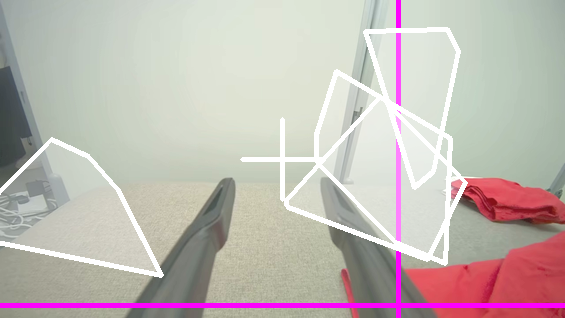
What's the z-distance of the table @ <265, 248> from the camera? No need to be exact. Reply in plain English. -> Roughly 28 centimetres from the viewpoint.
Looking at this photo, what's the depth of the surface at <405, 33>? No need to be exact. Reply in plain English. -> Approximately 64 centimetres.
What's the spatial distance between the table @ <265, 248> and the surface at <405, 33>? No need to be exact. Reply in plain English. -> Somewhere around 75 centimetres.
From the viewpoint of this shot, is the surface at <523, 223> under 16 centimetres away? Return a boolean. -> false
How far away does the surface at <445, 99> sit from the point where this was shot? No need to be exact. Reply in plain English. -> Close to 73 centimetres.
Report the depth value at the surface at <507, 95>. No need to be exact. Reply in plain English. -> 74 centimetres, roughly.
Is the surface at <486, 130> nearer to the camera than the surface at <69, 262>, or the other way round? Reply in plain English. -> Closer: the surface at <69, 262>
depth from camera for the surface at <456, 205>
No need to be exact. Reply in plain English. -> I'd estimate 43 centimetres.
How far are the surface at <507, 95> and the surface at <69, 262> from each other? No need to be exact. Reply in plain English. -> Roughly 124 centimetres.
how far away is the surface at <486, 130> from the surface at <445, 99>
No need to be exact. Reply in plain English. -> They're about 23 centimetres apart.
